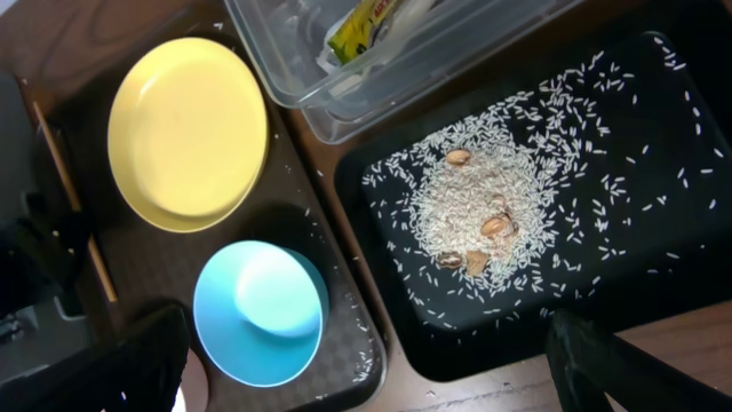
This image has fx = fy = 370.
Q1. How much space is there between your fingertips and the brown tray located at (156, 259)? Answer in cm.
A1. Around 36.3 centimetres

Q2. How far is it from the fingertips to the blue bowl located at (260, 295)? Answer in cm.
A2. Around 27.6 centimetres

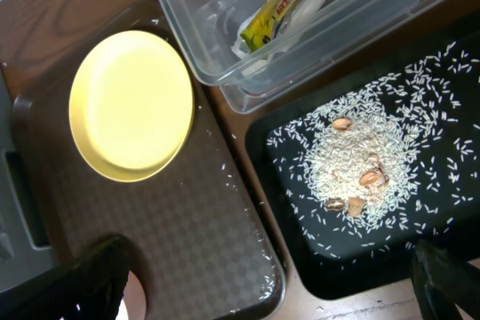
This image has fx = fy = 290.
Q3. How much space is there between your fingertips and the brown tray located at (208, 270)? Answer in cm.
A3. Around 27.6 centimetres

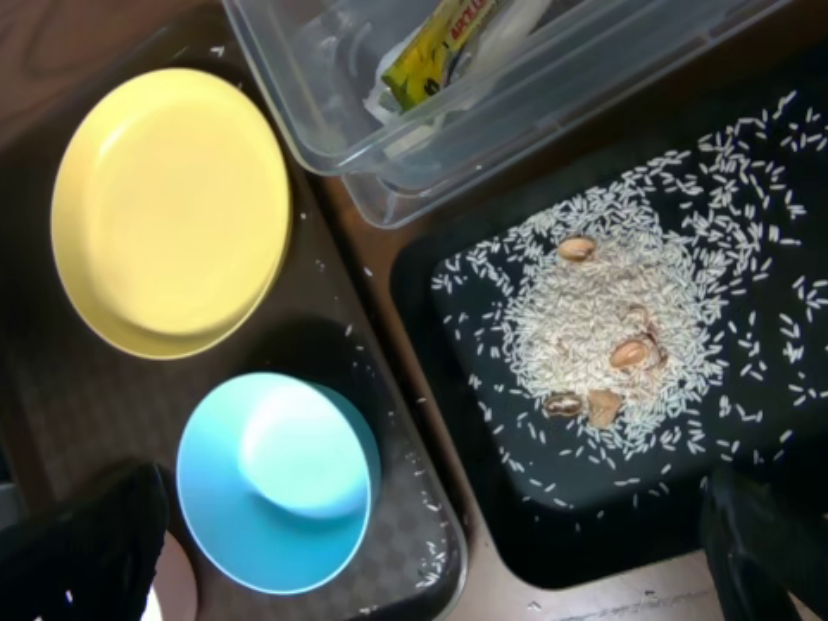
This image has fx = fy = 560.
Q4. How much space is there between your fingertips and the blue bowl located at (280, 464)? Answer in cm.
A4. Around 27.6 centimetres

